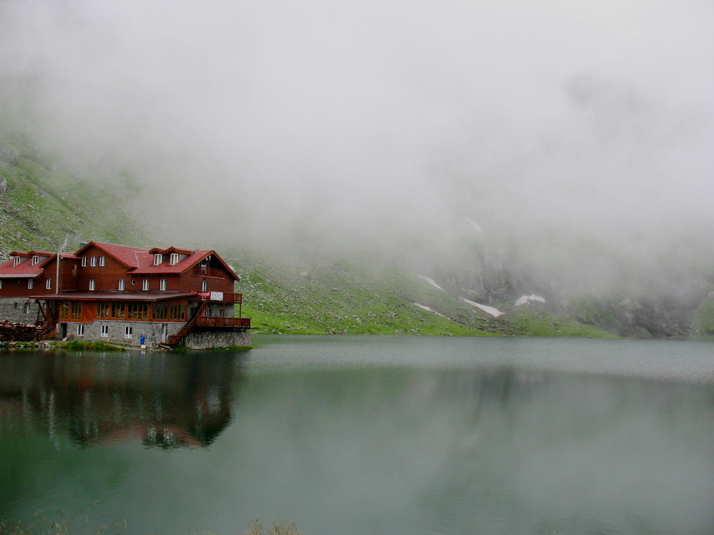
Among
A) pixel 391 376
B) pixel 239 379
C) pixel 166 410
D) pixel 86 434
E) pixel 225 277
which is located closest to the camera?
pixel 86 434

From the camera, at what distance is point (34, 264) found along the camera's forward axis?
251ft

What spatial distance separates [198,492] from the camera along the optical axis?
18.9 meters

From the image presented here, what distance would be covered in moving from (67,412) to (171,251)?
45.9 meters

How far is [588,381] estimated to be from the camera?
53844 millimetres

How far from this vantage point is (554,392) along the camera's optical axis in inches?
1806

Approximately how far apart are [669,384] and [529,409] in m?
26.1

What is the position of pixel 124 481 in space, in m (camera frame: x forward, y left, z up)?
(19.44, 8.82, -8.10)

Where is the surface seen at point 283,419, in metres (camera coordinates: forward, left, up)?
(30.08, 4.30, -8.94)

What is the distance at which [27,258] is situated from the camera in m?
78.8

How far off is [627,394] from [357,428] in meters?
29.2

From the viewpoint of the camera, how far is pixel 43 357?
52812 mm

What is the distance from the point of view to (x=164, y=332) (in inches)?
2547

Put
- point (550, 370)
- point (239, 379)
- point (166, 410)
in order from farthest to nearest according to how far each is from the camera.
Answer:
point (550, 370) → point (239, 379) → point (166, 410)

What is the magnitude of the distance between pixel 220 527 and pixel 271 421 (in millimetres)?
13066

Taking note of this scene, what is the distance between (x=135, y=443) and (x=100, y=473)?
11.9 feet

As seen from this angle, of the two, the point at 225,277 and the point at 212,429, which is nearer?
the point at 212,429

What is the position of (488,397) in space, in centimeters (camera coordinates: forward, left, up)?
(4119, -1059, -1045)

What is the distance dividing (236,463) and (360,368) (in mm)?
34249

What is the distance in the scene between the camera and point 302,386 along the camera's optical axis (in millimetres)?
41625

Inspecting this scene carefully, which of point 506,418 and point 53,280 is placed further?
point 53,280

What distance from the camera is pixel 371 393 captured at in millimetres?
40500

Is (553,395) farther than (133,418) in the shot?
Yes
